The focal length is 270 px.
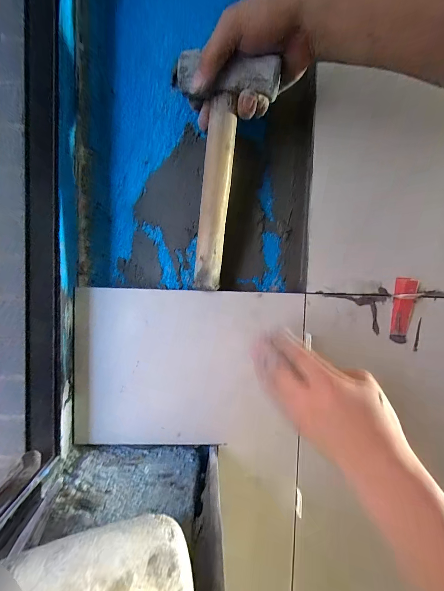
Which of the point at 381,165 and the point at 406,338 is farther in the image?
the point at 381,165

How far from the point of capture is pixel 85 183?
0.329 metres

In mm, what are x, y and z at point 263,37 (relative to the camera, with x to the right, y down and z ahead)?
(39, -239, 250)

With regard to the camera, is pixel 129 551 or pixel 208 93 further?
pixel 208 93

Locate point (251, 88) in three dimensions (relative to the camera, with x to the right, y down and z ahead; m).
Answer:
(0.030, -0.207, 0.269)

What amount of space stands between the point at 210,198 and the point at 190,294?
113mm

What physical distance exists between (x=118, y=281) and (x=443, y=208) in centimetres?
51.6

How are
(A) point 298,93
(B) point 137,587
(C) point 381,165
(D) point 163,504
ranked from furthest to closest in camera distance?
(C) point 381,165 > (A) point 298,93 > (D) point 163,504 > (B) point 137,587

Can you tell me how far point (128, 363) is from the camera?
1.073 feet

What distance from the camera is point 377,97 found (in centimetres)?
28.3

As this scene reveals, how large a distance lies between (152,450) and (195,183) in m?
0.342

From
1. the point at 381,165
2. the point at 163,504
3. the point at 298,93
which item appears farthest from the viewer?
the point at 381,165

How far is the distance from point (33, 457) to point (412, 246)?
24.38 inches

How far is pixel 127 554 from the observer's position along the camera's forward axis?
0.144 m

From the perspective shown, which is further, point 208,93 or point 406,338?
point 406,338

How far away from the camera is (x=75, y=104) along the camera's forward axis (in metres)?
0.315

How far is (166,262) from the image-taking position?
1.136ft

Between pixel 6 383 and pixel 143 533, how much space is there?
0.279 meters

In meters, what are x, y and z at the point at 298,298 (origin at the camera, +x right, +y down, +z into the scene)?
(0.096, 0.004, 0.339)

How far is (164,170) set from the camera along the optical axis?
341 mm

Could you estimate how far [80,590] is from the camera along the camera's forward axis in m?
0.129

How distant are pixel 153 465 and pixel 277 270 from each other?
11.08 inches

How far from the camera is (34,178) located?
1.012 feet
